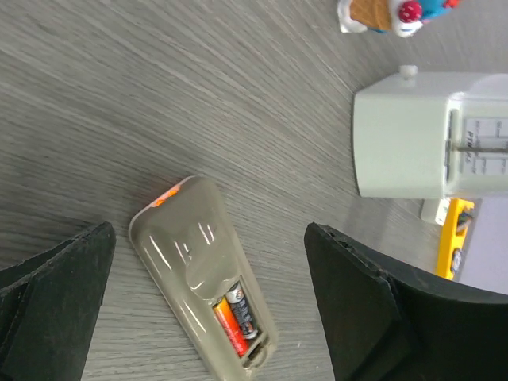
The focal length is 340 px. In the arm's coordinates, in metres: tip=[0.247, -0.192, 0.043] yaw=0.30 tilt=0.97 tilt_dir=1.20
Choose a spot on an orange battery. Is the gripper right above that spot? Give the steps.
Orange battery: pixel (221, 309)
Going straight down, the gripper lands at: (187, 225)
Gap right in the picture ≈ 0.019 m
Gap up in the picture ≈ -0.048 m
Picture right, in the arm's axes = (cos(yaw), sin(yaw)) = (cos(0.30), sin(0.30)) = (0.955, 0.296)
Picture up, in the arm's axes = (-sin(yaw), cos(yaw)) = (-0.296, 0.955)
Move = gap right * picture right + gap up * picture up = 0.019 * (0.955, 0.296) + (-0.048) * (-0.296, 0.955) = (0.032, -0.040) m
Goal = tip + move = (0.247, -0.192) + (0.032, -0.040) = (0.279, -0.232) m
Length of the move = sqrt(0.032^2 + (-0.040)^2) = 0.051 m
Lined up (within 0.02 m)? 0.051 >= 0.02, so no
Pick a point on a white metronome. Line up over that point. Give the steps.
White metronome: pixel (455, 130)
Going straight down, the gripper lands at: (187, 225)
Gap right in the picture ≈ 0.197 m
Gap up in the picture ≈ 0.047 m
Picture right, in the arm's axes = (cos(yaw), sin(yaw)) = (cos(0.30), sin(0.30)) = (0.955, 0.296)
Picture up, in the arm's axes = (-sin(yaw), cos(yaw)) = (-0.296, 0.955)
Move = gap right * picture right + gap up * picture up = 0.197 * (0.955, 0.296) + 0.047 * (-0.296, 0.955) = (0.174, 0.103) m
Goal = tip + move = (0.247, -0.192) + (0.174, 0.103) = (0.421, -0.089) m
Length of the move = sqrt(0.174^2 + 0.103^2) = 0.202 m
Already lined up (within 0.02 m)? 0.202 >= 0.02, so no
